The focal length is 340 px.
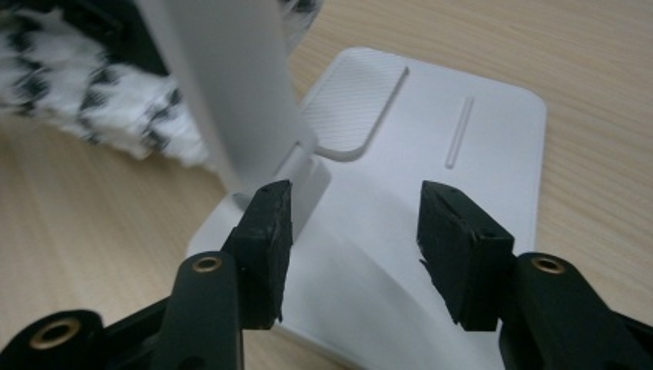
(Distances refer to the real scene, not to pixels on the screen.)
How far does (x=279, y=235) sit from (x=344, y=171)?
0.077 m

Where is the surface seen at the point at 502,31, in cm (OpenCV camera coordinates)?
(13.6, -11.7, 25.5)

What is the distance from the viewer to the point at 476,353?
106 millimetres

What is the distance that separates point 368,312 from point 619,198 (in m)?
0.134

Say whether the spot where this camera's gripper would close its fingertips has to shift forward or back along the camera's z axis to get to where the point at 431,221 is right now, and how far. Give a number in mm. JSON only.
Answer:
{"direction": "back", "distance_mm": 23}

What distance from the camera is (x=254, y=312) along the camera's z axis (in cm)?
7.2

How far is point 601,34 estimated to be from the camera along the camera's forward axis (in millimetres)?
246

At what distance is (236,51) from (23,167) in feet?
0.576

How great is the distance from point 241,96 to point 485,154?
117mm

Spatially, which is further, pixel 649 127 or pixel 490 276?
pixel 649 127

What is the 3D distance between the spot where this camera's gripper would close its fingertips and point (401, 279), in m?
0.034

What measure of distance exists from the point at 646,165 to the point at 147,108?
0.761 feet

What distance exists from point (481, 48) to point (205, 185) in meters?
0.212

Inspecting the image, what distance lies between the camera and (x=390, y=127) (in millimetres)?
166

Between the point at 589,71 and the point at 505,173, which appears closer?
the point at 505,173

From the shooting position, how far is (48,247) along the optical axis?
151mm

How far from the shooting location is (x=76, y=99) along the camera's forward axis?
0.128 metres

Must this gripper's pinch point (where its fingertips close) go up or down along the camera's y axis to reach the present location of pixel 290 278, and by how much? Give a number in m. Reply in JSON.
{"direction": "down", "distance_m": 0.028}

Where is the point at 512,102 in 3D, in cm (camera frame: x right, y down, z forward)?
(10.0, -4.4, 17.9)

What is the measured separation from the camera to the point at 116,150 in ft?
0.620

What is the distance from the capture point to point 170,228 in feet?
0.507

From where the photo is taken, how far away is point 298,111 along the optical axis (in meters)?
0.118

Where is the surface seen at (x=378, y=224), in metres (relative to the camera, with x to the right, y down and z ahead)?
(0.021, 0.016, 0.134)

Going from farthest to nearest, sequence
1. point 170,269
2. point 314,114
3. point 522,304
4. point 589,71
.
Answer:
1. point 589,71
2. point 314,114
3. point 170,269
4. point 522,304

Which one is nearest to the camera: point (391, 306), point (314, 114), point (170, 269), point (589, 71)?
point (391, 306)

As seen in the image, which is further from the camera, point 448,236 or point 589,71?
point 589,71

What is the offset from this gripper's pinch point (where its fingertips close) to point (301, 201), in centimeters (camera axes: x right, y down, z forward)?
(-1.9, 0.0, 2.2)
